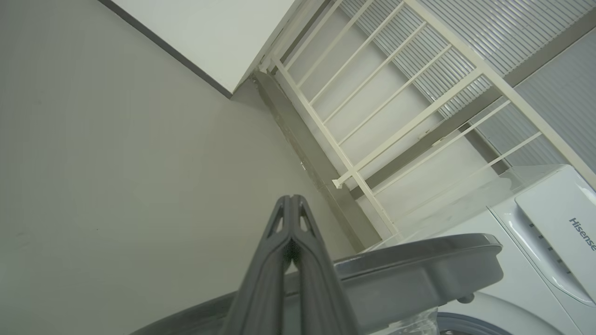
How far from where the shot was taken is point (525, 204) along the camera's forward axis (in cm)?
34.4
